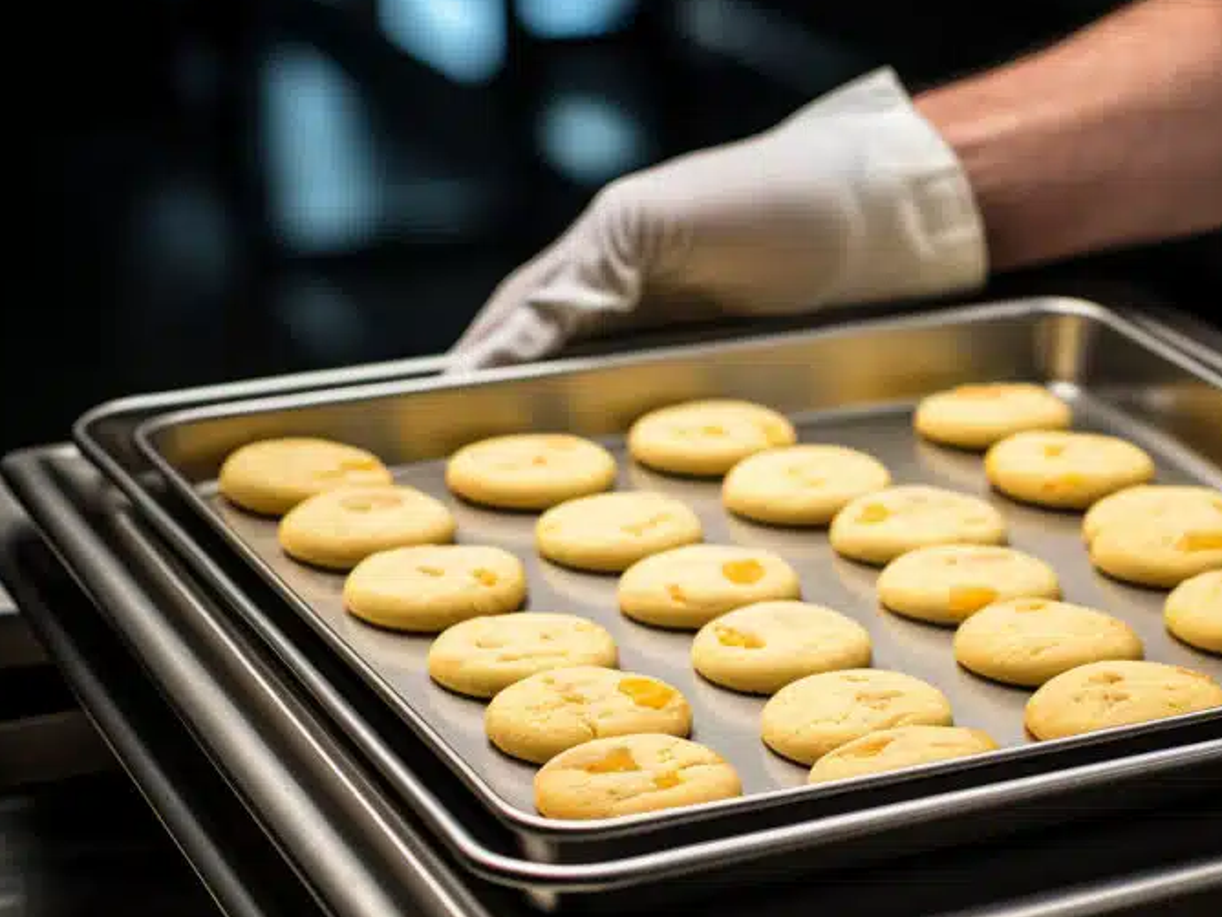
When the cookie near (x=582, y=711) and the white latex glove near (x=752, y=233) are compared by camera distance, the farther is the white latex glove.
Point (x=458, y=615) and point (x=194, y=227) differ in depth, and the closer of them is point (x=458, y=615).
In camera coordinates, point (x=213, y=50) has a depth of 45.4 inches.
